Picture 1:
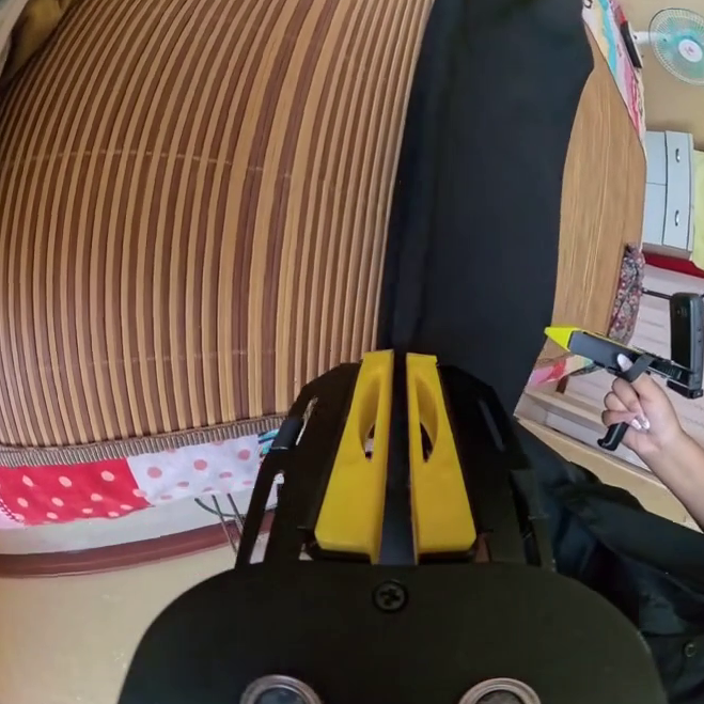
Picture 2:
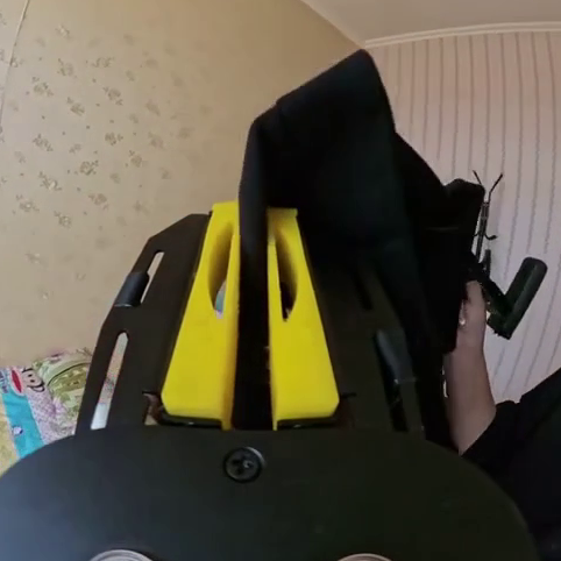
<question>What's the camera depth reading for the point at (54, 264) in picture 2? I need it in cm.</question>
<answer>roughly 144.8cm</answer>
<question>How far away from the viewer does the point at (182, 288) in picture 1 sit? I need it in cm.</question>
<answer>roughly 17.0cm</answer>
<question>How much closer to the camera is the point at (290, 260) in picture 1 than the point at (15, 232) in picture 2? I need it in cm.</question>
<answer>105.0cm</answer>
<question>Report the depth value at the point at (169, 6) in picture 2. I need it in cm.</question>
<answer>roughly 136.1cm</answer>
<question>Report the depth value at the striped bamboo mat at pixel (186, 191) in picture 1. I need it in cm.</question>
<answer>roughly 15.4cm</answer>
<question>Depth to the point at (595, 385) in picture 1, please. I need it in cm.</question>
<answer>roughly 229.5cm</answer>
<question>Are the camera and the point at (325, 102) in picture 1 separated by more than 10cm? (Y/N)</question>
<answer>Y</answer>
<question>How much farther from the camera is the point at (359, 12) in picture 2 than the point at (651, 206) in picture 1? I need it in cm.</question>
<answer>93.7cm</answer>
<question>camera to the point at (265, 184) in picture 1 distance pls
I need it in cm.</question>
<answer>roughly 17.7cm</answer>
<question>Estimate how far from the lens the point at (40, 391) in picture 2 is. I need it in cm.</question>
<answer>roughly 134.9cm</answer>
